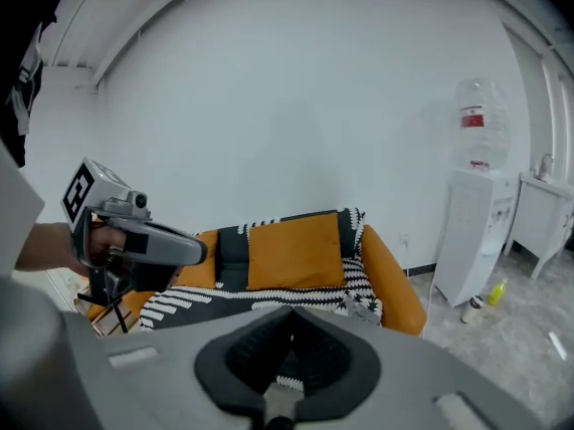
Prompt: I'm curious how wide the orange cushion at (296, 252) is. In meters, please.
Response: Roughly 0.479m.

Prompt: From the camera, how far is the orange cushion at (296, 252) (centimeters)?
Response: 75.6cm or so.

